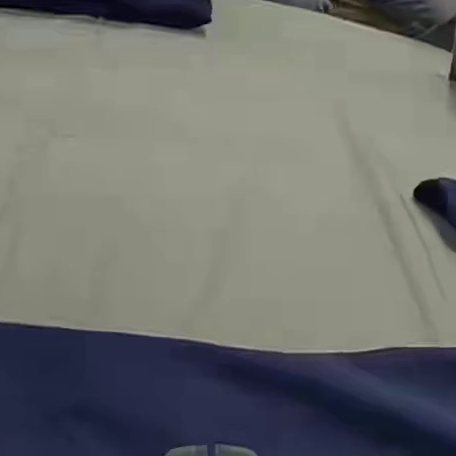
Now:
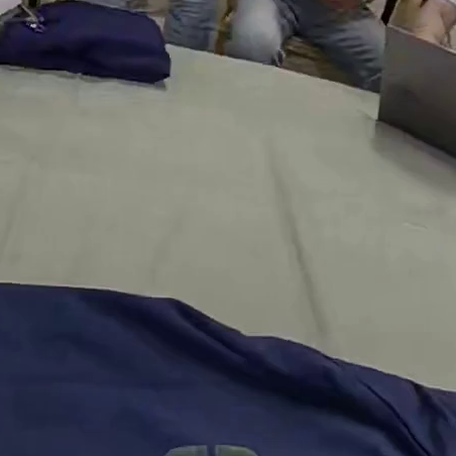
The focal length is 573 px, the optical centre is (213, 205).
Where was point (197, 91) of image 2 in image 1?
[241, 41]
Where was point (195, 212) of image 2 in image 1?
[258, 196]
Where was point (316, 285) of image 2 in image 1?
[424, 300]
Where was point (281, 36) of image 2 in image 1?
out of view
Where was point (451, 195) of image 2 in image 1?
out of view
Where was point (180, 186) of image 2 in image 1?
[235, 160]
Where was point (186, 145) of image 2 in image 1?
[237, 106]
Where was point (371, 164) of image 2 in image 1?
out of view
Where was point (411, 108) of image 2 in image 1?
out of view
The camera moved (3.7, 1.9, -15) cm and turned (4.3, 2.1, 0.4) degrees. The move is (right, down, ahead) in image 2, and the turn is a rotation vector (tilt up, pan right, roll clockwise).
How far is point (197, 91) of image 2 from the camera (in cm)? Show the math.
In image 1: (241, 41)
Lens distortion: too large to triangulate
Depth ≈ 90.8 cm
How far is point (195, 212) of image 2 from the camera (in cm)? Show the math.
In image 1: (258, 196)
Lens distortion: small
With the camera's turn undone = (258, 196) rotated by (-4.3, -2.1, -0.4) degrees = (237, 239)
Disparity in x = 237 - 195 = 42 px
Pixels from centre = 237 - 213 = 24 px
Depth = (focal length * move right - pixels from centre * move ahead) / disparity = (573 * 3.7 - 24 * (-15)) / 42 = (2120.1 - (-360)) / 42 = 2480.1 / 42 = 59.0 cm
